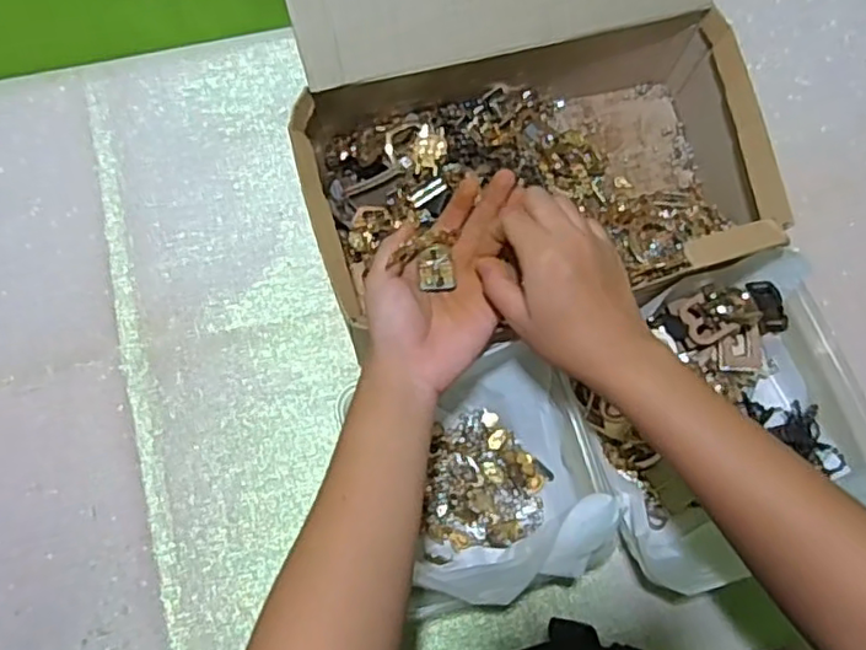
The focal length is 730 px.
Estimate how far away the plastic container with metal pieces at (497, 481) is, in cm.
51.5
